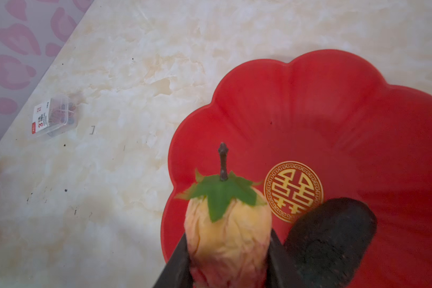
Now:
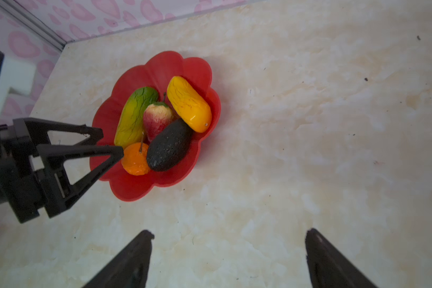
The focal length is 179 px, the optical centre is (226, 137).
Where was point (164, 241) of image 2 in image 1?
out of view
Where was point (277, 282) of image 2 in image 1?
out of view
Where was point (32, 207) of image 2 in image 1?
moved
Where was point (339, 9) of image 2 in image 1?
out of view
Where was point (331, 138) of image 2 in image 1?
out of view
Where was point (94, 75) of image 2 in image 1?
[160, 35]
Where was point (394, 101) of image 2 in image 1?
out of view
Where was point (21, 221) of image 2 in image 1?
moved
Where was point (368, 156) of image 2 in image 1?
out of view
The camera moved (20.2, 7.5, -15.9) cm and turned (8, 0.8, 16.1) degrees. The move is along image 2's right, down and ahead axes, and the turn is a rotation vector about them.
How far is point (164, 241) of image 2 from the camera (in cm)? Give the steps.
Same point in image 1: out of view, so can't triangulate
Depth by eye ≈ 27.3 cm
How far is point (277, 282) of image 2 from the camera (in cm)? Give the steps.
Same point in image 1: out of view, so can't triangulate
Depth by eye ≈ 21.5 cm
